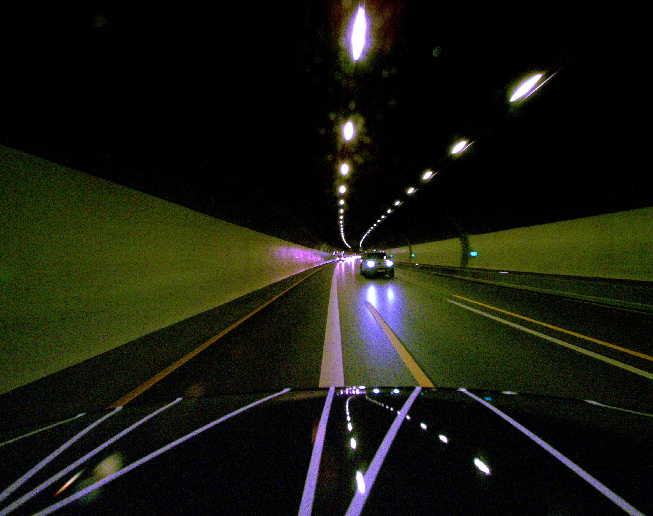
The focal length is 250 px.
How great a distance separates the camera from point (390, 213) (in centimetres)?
3517

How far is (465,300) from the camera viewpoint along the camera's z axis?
9.14m

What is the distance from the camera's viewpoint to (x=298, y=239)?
25140 millimetres

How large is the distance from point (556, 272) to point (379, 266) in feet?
33.5

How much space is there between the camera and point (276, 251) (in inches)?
709

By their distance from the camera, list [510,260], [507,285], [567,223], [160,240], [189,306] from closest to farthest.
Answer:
[160,240]
[189,306]
[507,285]
[567,223]
[510,260]

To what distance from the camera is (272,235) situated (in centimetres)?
1595

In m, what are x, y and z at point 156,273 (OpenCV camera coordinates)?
(-4.00, 0.37, 6.12)

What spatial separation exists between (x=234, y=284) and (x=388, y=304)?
20.4ft

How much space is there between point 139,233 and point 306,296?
21.8 ft

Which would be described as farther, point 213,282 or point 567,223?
point 567,223

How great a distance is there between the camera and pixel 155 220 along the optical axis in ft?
19.5

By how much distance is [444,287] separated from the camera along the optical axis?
12744mm

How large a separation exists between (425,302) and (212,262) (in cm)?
756

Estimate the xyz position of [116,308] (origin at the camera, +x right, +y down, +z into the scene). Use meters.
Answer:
(-3.99, 0.96, 4.97)

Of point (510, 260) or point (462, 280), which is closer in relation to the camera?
point (462, 280)

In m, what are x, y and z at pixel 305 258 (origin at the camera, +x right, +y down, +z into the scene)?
(-2.70, 0.12, 33.38)

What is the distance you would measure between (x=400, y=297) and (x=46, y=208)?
32.1 feet

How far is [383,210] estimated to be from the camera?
115 ft

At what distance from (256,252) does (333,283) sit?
16.9 ft

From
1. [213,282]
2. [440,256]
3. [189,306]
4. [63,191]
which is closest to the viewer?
[63,191]

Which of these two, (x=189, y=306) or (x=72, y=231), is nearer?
(x=72, y=231)

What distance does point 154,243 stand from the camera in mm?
6077
